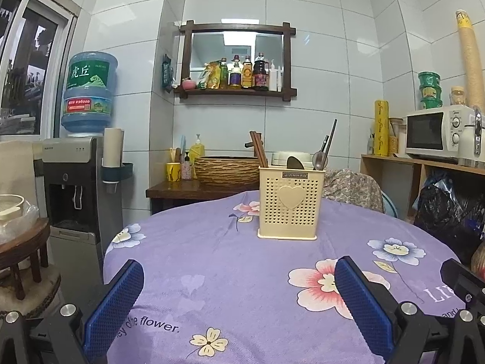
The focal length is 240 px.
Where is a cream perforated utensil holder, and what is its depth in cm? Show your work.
Pixel: (291, 195)
Edges: (260, 201), (320, 205)
Apparent size = sqrt((320 - 260)^2 + (205 - 201)^2) = 60 px
True size ≈ 12.9 cm
Depth = focal length * true size / apparent size = 240 * 12.9 / 60 = 51.6 cm
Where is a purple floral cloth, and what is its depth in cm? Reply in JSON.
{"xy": [239, 336], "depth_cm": 22.2}
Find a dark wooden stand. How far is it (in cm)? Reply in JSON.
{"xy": [166, 195], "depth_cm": 106.5}
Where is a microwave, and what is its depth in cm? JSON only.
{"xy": [434, 131], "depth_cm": 84.3}
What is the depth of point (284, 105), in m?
1.445
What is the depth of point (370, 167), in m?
1.488
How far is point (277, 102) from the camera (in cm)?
144.2
